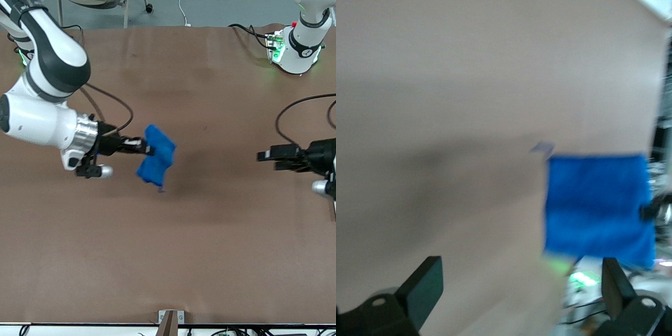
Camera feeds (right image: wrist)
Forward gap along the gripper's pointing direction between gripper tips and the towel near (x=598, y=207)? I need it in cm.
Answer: I'd say 20.8 cm.
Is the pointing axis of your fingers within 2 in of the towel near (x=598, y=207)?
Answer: No.
